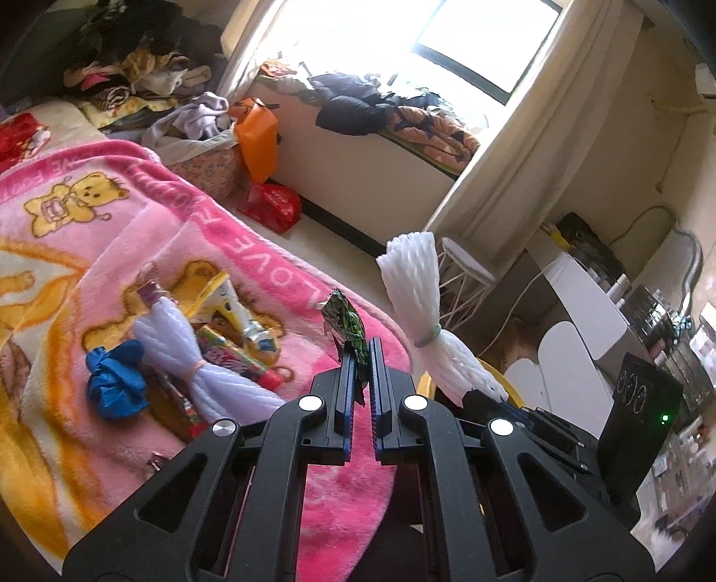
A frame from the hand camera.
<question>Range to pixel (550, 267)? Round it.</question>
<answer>Depth: 96 cm.</answer>
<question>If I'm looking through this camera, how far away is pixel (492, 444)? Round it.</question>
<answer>Roughly 6 cm.</answer>
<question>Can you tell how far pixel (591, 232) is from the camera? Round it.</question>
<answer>Maybe 103 cm.</answer>
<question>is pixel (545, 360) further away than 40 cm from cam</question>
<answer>Yes</answer>
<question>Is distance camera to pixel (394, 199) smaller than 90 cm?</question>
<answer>No</answer>
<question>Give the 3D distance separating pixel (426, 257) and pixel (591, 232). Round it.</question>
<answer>They're about 146 cm apart.</answer>
